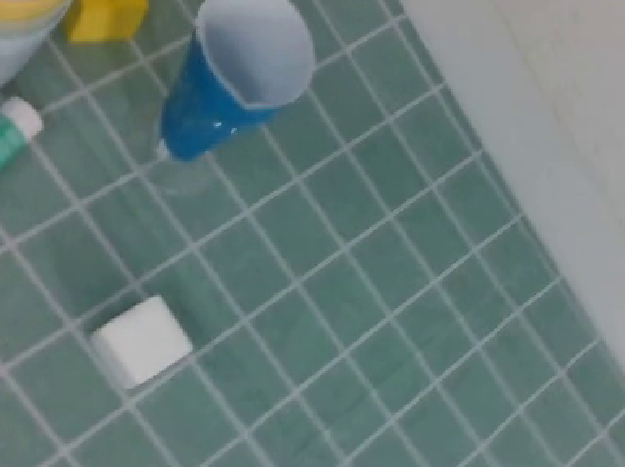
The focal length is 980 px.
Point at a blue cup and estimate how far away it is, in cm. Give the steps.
Pixel: (249, 67)
Opposite edges: (185, 59), (296, 99)
Span in pixels = √((296 − 185)² + (99 − 59)²) = 118 px
Real span ≈ 5.1 cm
Distance = focal length × real span ÷ span in pixels = 980 × 5.1 ÷ 118 = 42.4 cm
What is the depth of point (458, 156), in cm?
63.8
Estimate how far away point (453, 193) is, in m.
0.63
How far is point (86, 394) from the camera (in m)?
0.50
